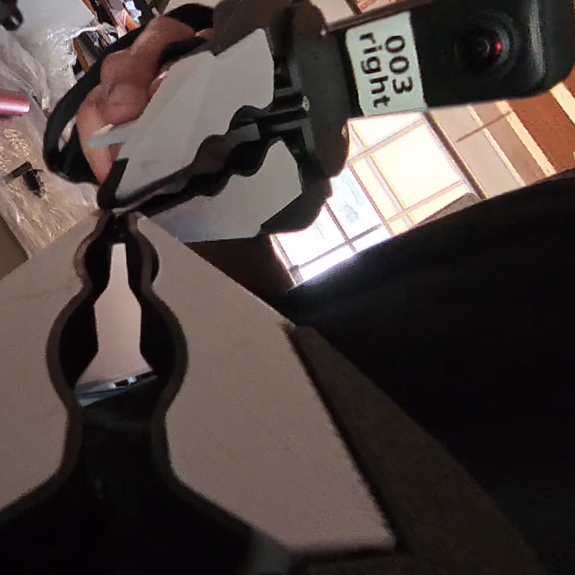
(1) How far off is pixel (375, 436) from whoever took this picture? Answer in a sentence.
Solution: It's roughly 83 mm from the lens.
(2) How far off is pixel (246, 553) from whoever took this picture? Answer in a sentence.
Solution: It's roughly 69 mm from the lens.
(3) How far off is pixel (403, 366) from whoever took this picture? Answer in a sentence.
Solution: It's roughly 281 mm from the lens.
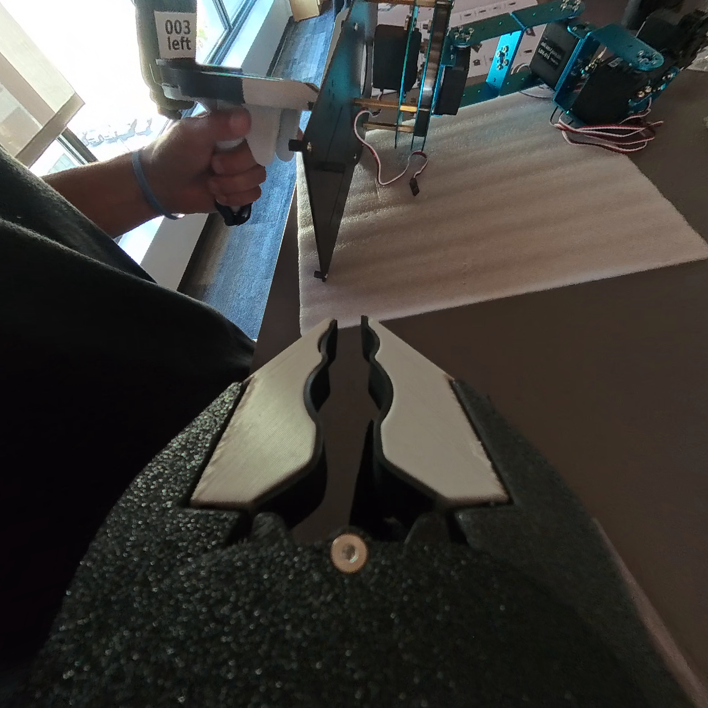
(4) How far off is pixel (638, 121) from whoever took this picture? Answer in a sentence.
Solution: It's roughly 295 mm from the lens.
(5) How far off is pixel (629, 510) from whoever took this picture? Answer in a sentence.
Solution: It's roughly 172 mm from the lens.
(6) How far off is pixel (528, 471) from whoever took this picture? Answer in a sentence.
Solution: It's roughly 69 mm from the lens.
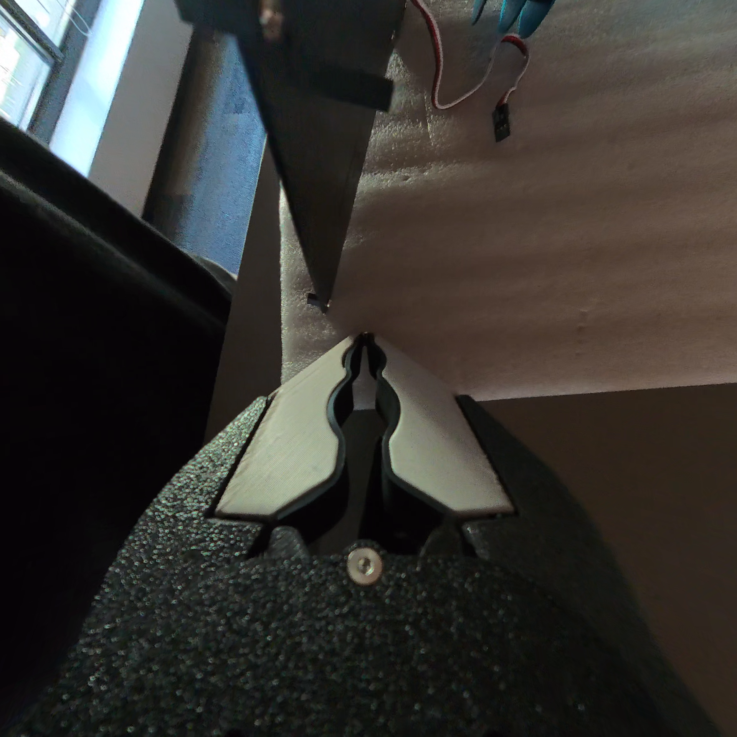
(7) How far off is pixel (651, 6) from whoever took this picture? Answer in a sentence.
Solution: It's roughly 172 mm from the lens.
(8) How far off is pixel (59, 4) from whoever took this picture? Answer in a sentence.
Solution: It's roughly 1362 mm from the lens.
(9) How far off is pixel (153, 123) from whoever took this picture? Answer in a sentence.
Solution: It's roughly 1519 mm from the lens.
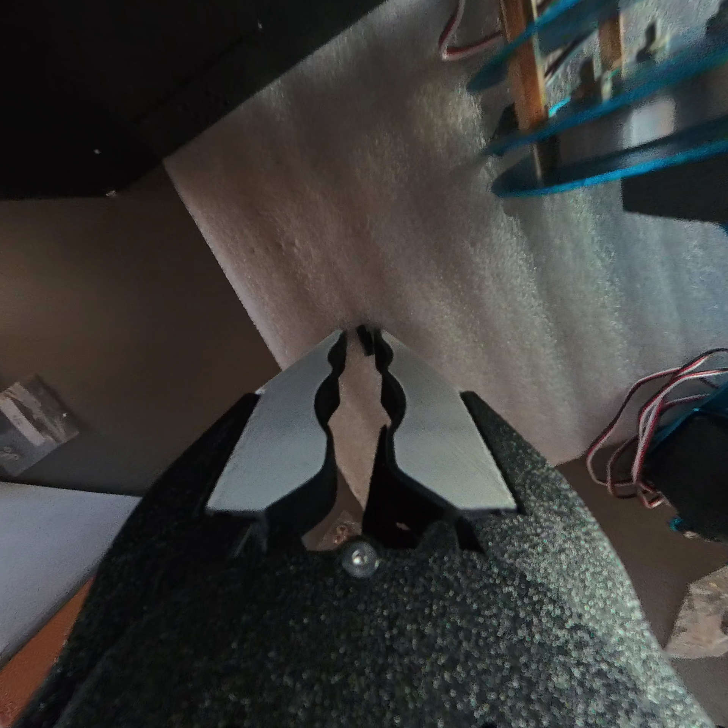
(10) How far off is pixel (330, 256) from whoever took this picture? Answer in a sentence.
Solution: It's roughly 145 mm from the lens.
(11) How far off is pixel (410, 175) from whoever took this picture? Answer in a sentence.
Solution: It's roughly 134 mm from the lens.
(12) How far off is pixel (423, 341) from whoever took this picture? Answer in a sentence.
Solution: It's roughly 155 mm from the lens.
